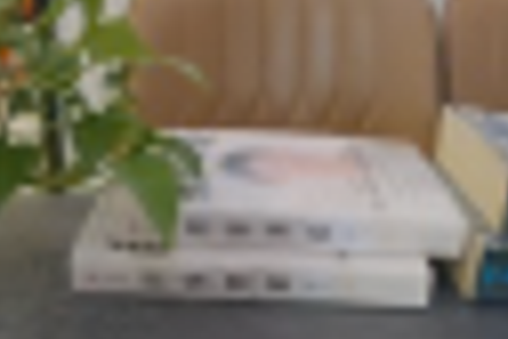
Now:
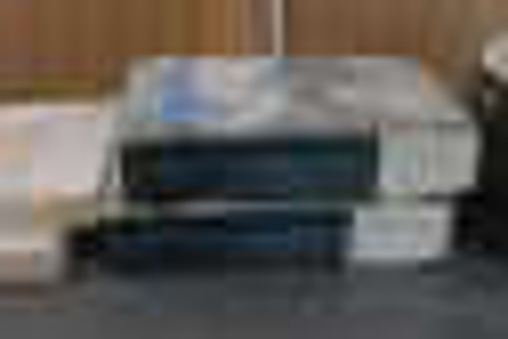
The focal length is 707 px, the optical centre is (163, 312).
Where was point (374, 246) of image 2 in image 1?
out of view
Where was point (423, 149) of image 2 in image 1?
out of view
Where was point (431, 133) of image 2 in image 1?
out of view
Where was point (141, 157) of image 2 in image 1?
out of view
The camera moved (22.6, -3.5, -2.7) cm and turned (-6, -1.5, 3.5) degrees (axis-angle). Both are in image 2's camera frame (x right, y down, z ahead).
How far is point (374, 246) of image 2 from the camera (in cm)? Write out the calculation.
Match in image 1: out of view, so can't triangulate
Estimated depth ≈ 40.4 cm
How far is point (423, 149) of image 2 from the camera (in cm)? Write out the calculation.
Match in image 1: out of view, so can't triangulate
Estimated depth ≈ 36.8 cm
